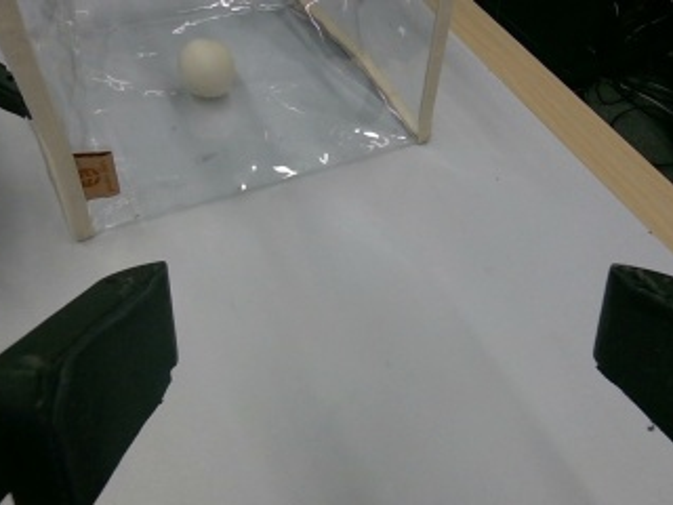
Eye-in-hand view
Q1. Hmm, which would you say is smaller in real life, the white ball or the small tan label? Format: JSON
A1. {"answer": "small tan label"}

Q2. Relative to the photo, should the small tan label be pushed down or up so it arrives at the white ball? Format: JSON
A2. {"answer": "up"}

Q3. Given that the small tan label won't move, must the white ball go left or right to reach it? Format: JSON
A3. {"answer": "left"}

